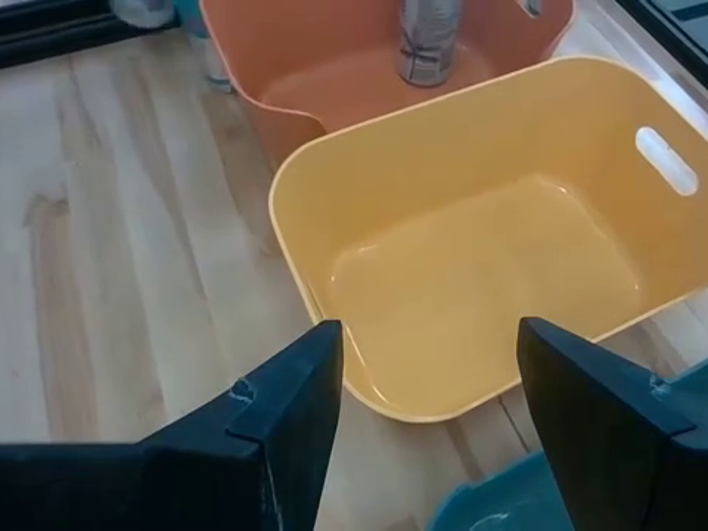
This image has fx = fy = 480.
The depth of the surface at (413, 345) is 14.0 in.
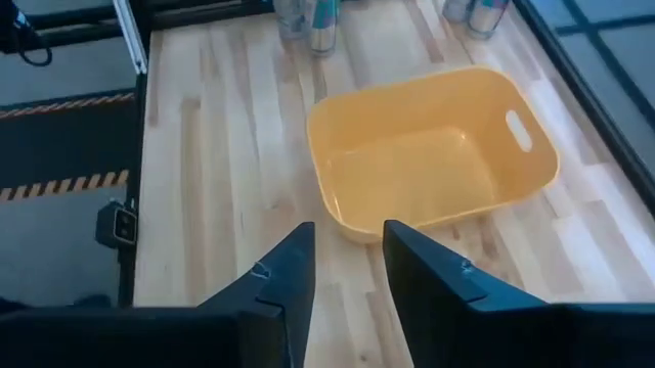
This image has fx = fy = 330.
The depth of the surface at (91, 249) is 52.1 in.
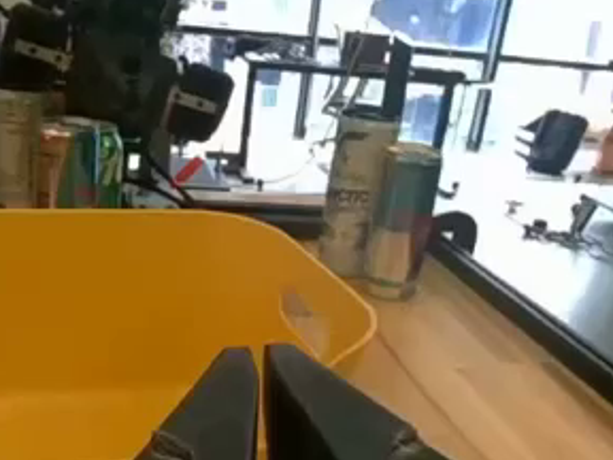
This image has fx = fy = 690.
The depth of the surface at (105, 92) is 20.5 in.
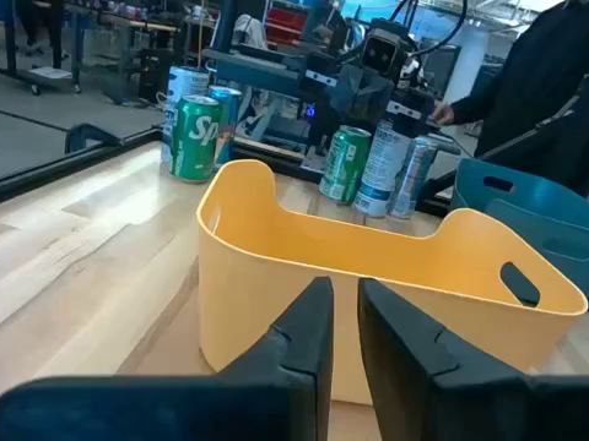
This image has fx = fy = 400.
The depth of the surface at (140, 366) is 11.1 in.
